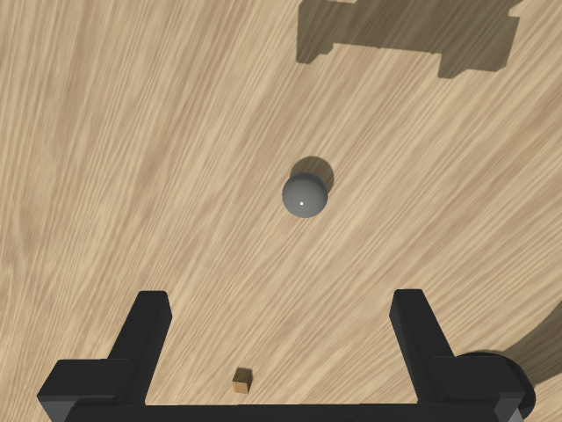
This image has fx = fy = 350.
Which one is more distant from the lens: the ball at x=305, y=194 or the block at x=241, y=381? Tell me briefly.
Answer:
Probably the block.
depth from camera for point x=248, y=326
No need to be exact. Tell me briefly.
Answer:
It's roughly 40 cm from the lens.
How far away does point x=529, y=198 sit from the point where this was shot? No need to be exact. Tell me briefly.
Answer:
It's 29 cm away.
